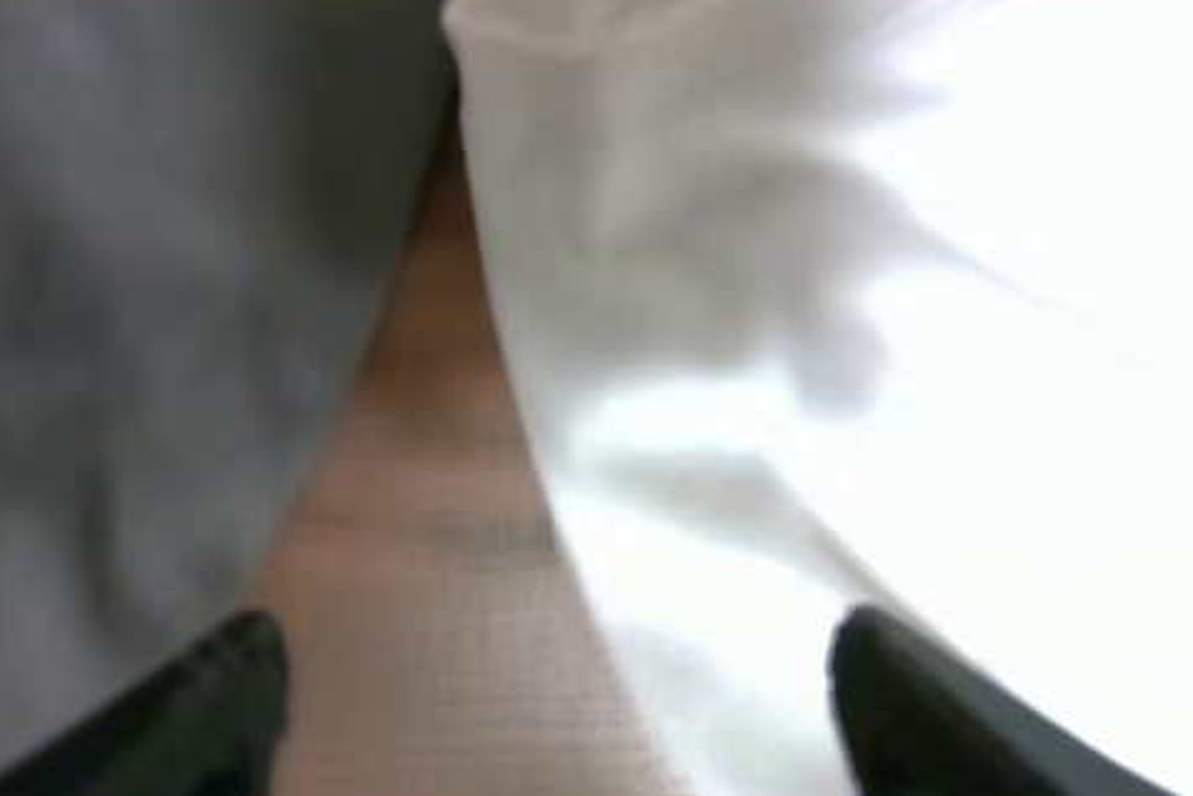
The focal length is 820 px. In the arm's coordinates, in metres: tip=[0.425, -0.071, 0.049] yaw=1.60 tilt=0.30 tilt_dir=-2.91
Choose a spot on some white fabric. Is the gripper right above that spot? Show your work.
White fabric: pixel (914, 181)
Where the gripper would land: (574, 499)
Gap right in the image ~ 0.056 m
Gap up in the image ~ 0.056 m
Image right, in the arm's axes = (cos(yaw), sin(yaw)) = (cos(1.60), sin(1.60)) = (-0.029, 1.000)
Image up, in the arm's axes = (-sin(yaw), cos(yaw)) = (-1.000, -0.029)
Move = gap right * image right + gap up * image up = 0.056 * (-0.029, 1.000) + 0.056 * (-1.000, -0.029) = (-0.058, 0.054) m
New position = tip + move = (0.425, -0.071) + (-0.058, 0.054) = (0.367, -0.017) m
Length of the move = sqrt((-0.058)**2 + 0.054**2) = 0.079 m
Lined up (within 0.02 m)? 0.079 >= 0.02, so no
